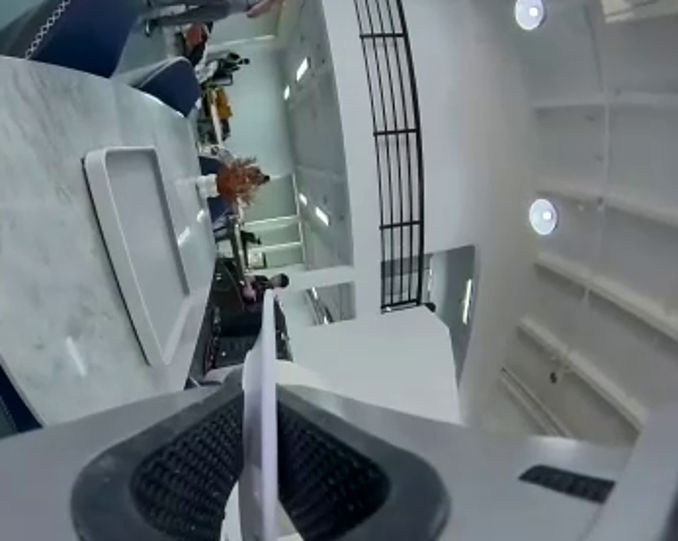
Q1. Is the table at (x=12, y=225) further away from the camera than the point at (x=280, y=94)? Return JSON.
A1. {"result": false}

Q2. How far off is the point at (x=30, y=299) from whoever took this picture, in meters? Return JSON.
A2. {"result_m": 0.181}

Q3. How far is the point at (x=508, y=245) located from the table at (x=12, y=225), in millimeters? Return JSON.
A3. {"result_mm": 6249}

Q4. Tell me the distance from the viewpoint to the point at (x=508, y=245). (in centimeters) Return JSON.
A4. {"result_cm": 538.3}

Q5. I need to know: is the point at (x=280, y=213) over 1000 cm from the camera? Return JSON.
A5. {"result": false}

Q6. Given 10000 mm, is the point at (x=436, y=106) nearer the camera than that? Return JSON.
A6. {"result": true}

